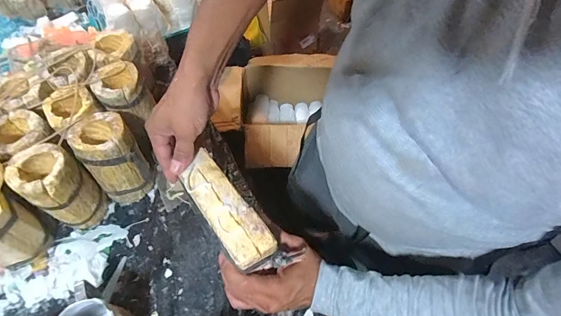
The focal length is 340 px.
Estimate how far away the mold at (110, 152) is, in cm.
62.8
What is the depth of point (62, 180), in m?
0.555
